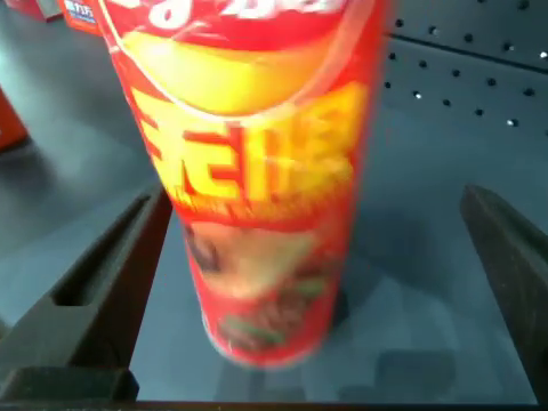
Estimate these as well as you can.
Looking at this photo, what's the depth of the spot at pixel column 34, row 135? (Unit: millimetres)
Roughly 307 mm from the viewpoint.
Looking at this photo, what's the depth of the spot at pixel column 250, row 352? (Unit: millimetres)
Roughly 154 mm from the viewpoint.
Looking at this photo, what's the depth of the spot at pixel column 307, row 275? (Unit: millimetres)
Roughly 120 mm from the viewpoint.
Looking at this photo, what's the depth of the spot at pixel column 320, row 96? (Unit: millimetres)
Roughly 76 mm from the viewpoint.
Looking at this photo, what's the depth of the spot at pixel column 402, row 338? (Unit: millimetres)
Roughly 175 mm from the viewpoint.
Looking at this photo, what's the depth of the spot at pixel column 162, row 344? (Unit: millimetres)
Roughly 181 mm from the viewpoint.
